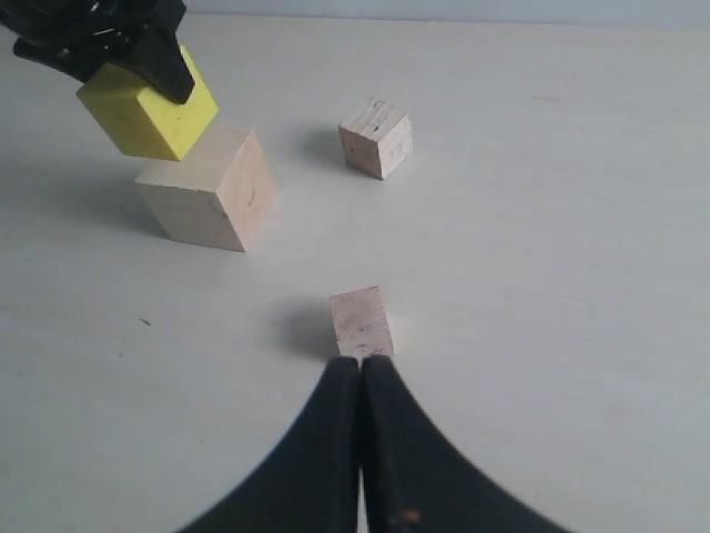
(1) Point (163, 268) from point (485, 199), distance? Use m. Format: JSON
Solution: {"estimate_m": 0.300}
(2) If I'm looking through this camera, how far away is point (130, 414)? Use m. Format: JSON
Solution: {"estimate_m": 0.416}
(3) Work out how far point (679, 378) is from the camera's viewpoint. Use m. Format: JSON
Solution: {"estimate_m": 0.370}
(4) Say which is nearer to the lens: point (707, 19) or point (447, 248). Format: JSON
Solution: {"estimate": "point (447, 248)"}
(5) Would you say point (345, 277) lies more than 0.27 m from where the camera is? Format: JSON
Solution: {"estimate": true}
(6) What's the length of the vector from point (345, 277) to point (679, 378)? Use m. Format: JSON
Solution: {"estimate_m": 0.252}
